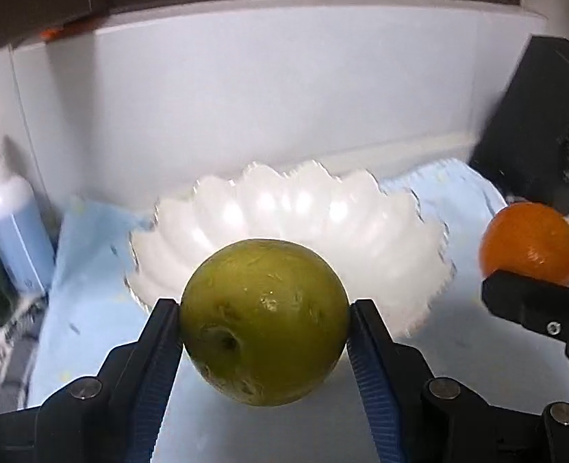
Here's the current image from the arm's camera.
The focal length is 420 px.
> Camera distance of the bench at pixel (x=509, y=394)? Give it in inches.
about 11 inches
> How far is it from point (x=452, y=247) over to point (x=548, y=131)? Give it in inches.
about 8 inches
> From the camera's point of view, how much farther is point (x=242, y=35) than the round yellow-green citrus at pixel (x=264, y=322)? Give it in inches.
about 12 inches
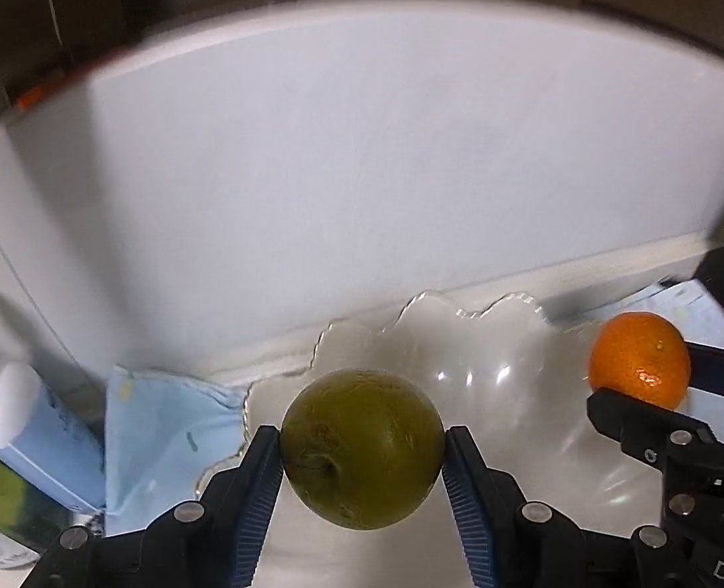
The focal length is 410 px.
> Camera distance of the orange at pixel (x=639, y=362)? Give it in inches.
about 5 inches
> How far is it from the white pump bottle at pixel (x=16, y=411) over to the white wall at pixel (x=400, y=160)? Give it in inches.
about 10 inches
> From the camera's point of view, how much farther is point (x=535, y=457) than the green round fruit at pixel (x=364, y=448)? Give it in inches.
about 5 inches
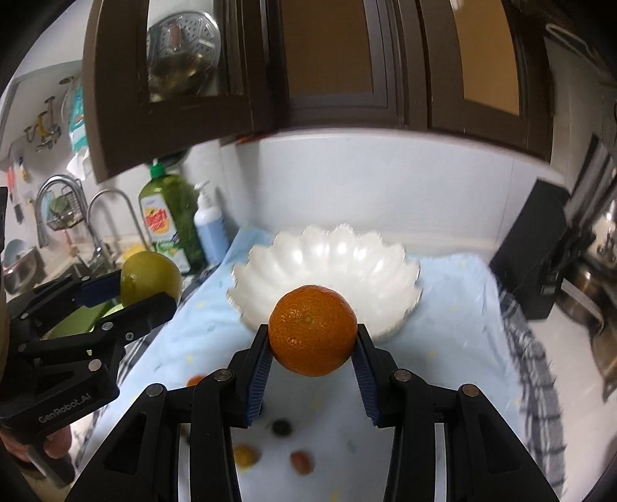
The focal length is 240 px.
> Camera distance of the white scalloped bowl at pixel (x=328, y=267)? Give it in inches.
about 17 inches
> How far is it from the white scalloped bowl at pixel (x=328, y=267) over to point (x=226, y=382)? Give it in inches.
about 15 inches
> From the camera's point of view, how much farther is point (x=151, y=213) than point (x=226, y=382)? Give it in inches.
about 12 inches
